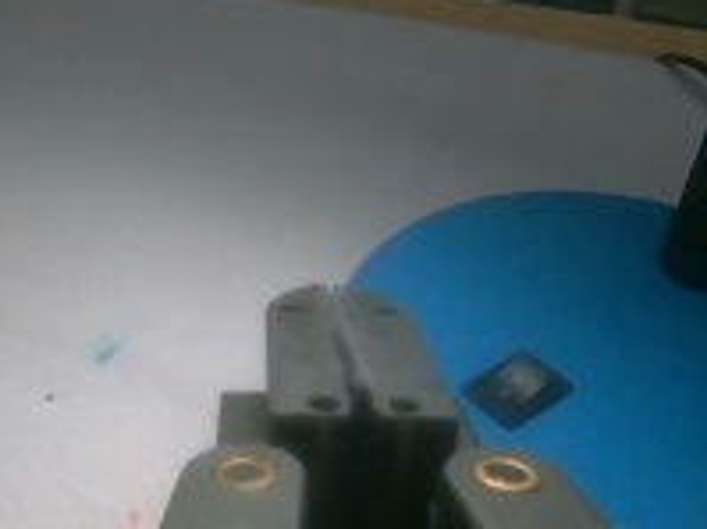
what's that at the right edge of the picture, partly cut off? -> it's a dark, upright, roughly cylindrical object, but i can't tell exactly what it is.
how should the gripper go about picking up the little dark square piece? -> open the jaws, line them up with two opposite sides of it, and close gently so it doesn't slip or flip.
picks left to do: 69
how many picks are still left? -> there are 69 picks left to do.
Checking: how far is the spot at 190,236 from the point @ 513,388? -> Around 136 mm
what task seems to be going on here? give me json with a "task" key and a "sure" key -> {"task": "possibly moving the gripper to pick up a small dark square piece from a blue round surface", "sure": false}
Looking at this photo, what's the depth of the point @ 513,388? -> Around 178 mm
